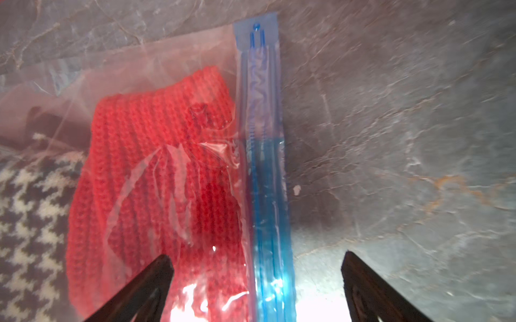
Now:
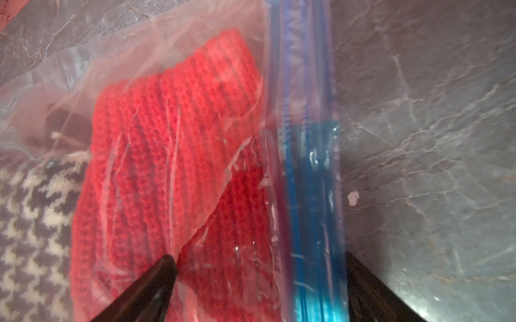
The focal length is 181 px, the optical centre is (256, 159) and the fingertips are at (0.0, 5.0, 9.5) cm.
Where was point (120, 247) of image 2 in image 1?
[112, 232]
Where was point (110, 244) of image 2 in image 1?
[103, 230]
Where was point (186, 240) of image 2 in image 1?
[172, 224]
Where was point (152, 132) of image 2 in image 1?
[144, 138]
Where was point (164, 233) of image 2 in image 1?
[151, 219]
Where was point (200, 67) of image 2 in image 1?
[188, 92]
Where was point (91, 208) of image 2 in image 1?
[86, 200]
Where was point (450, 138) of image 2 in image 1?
[353, 150]
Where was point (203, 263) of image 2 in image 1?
[185, 241]
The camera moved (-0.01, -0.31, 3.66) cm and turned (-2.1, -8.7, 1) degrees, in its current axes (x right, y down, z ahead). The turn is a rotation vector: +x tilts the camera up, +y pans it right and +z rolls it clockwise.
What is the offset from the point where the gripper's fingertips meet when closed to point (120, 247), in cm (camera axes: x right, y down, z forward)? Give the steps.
In image 1: (112, 232)
Lens distortion: small
Corrected for the turn = (112, 232) rotated by (2.1, 8.7, -1) degrees = (155, 220)
Disparity in x = 155 − 120 = 35 px
Pixels from centre = 155 − 256 = -101 px
Depth = (focal length × move right − pixels from centre × move ahead) / disparity = (181 × (-0.01) − (-101) × 3.66) / 35 = (-1.81 − (-369.66)) / 35 = 367.85 / 35 = 10.5 cm
Right of the camera ≈ -7.9 cm
Down from the camera ≈ 4.8 cm
From the fingertips = (right, down, depth) − fingertips = (-7.9, 4.8, 10.5) − (0.0, 5.0, 9.5) = (-7.9, -0.2, 1.0) cm
If I closed now, would that point be between the fingertips? no
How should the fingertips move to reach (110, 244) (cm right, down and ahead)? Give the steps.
In image 1: (103, 230)
Lens distortion: small
Corrected for the turn = (103, 230) rotated by (2.1, 8.7, -1) degrees = (148, 218)
Disparity in x = 148 − 110 = 38 px
Pixels from centre = 148 − 256 = -108 px
Depth = (focal length × move right − pixels from centre × move ahead) / disparity = (181 × (-0.01) − (-108) × 3.66) / 38 = (-1.81 − (-395.28)) / 38 = 393.47 / 38 = 10.4 cm
Right of the camera ≈ -8.5 cm
Down from the camera ≈ 4.6 cm
From the fingertips = (right, down, depth) − fingertips = (-8.5, 4.6, 10.4) − (0.0, 5.0, 9.5) = (-8.5, -0.4, 0.9) cm
If I closed now, would that point be between the fingertips? no
